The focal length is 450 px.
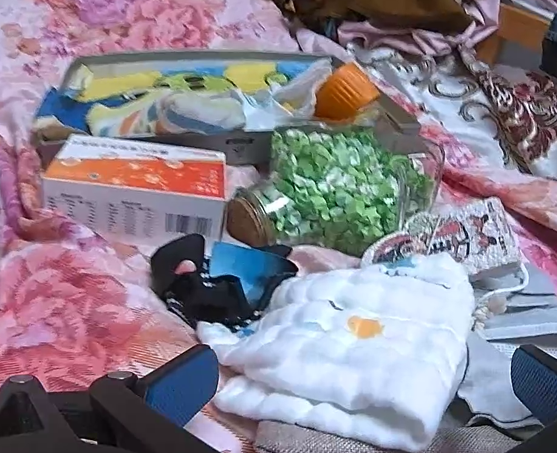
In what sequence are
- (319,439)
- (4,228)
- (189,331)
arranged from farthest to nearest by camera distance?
1. (4,228)
2. (189,331)
3. (319,439)

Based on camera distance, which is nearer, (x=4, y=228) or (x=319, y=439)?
(x=319, y=439)

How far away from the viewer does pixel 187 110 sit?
325 mm

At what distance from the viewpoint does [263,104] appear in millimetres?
392

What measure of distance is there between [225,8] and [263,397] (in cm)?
67.9

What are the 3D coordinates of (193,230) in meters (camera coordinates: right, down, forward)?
(-0.057, 0.002, 0.298)

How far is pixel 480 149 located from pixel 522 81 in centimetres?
13.8

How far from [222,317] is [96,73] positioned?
1.402ft

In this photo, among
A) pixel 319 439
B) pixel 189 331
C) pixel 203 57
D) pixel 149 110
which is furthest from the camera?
pixel 203 57

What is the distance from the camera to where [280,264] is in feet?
0.876

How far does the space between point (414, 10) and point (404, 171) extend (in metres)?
0.400

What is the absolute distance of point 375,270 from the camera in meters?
0.219

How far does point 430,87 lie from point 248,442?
52.8 cm

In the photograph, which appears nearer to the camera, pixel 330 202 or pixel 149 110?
pixel 330 202

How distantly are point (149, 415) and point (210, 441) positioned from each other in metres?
0.095

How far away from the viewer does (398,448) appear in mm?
140

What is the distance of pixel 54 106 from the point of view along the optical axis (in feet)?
1.269

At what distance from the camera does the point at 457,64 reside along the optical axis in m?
0.609

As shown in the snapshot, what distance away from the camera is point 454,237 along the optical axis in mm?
258

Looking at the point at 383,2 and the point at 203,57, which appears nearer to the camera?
the point at 203,57

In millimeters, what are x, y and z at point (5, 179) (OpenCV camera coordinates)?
(-212, -37, 302)

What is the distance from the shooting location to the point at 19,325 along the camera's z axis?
21.4 cm

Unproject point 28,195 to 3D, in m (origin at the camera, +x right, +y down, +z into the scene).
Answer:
(-0.180, -0.023, 0.289)
